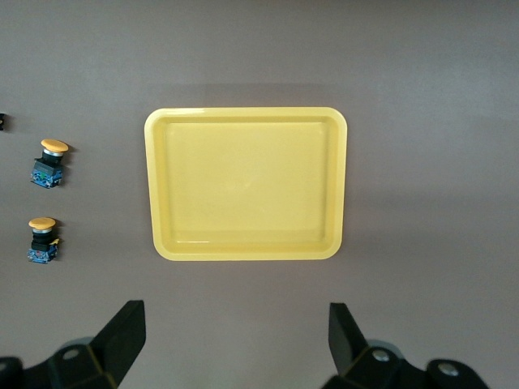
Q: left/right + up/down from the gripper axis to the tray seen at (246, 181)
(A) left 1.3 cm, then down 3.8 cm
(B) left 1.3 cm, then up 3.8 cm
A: B
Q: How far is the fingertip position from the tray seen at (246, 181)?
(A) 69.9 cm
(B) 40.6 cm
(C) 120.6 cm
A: B
